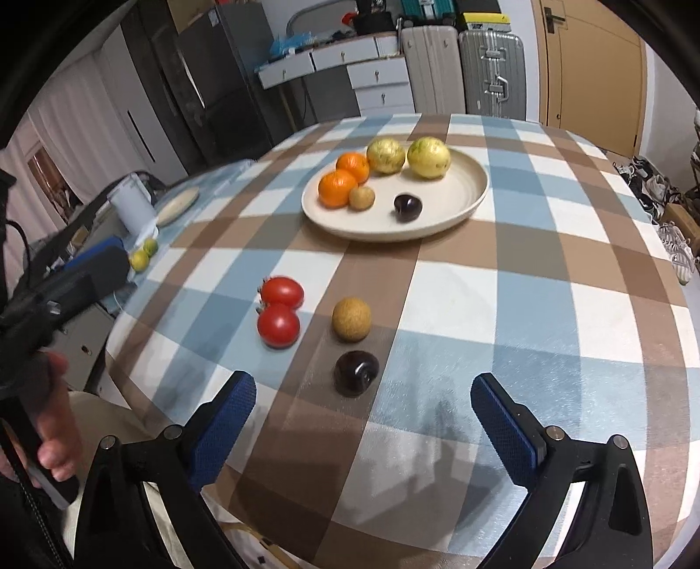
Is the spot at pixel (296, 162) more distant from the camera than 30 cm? yes
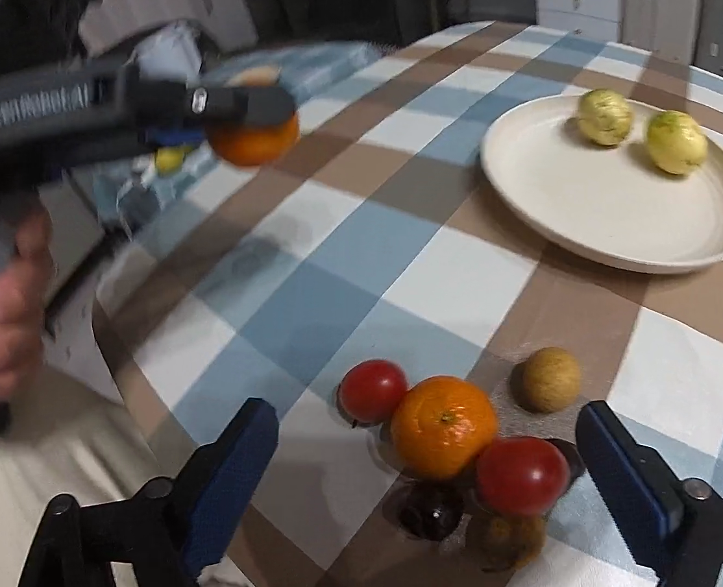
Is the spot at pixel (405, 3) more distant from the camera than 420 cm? no
